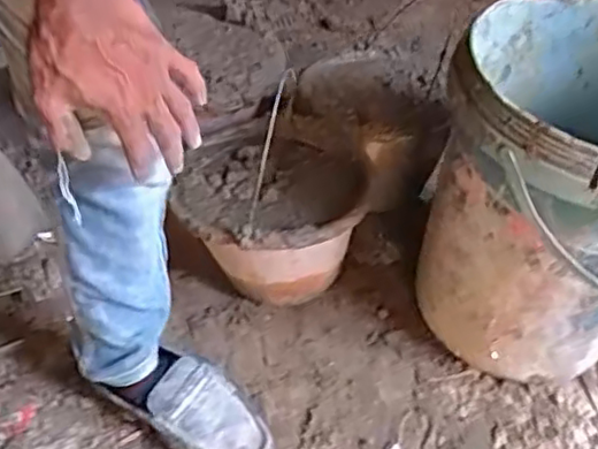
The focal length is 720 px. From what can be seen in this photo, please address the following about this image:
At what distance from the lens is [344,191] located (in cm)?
87.7

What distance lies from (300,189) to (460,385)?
311 millimetres

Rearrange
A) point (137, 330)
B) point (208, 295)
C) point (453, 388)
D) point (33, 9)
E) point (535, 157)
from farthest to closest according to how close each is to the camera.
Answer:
point (208, 295) → point (453, 388) → point (137, 330) → point (535, 157) → point (33, 9)

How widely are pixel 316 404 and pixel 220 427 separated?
12.3cm

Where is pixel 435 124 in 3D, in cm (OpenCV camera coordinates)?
(18.9, -13.8, 99.8)

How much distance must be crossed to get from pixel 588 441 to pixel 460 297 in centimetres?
22.0

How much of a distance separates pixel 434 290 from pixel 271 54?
0.42 meters

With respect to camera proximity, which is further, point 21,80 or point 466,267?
point 466,267

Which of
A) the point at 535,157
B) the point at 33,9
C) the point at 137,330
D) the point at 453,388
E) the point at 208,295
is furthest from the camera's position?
the point at 208,295

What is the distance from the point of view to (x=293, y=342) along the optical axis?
0.93 metres

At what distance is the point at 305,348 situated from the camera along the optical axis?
0.93 meters

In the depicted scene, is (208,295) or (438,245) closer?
(438,245)

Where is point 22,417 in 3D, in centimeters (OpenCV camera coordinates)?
(-33.0, 23.0, 86.4)

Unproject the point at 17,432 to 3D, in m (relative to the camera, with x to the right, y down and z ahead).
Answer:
(-0.330, 0.244, 0.849)

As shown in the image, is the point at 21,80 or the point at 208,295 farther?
the point at 208,295

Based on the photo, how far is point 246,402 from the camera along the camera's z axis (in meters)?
0.86

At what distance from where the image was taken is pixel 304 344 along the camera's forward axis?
3.052 feet

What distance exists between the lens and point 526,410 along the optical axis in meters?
0.86

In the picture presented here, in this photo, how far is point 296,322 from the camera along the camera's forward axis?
0.95 m

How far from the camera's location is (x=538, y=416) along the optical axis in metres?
0.85

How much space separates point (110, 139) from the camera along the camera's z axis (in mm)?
599

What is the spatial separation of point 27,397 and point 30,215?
0.915 ft

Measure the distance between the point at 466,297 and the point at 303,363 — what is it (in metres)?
0.23
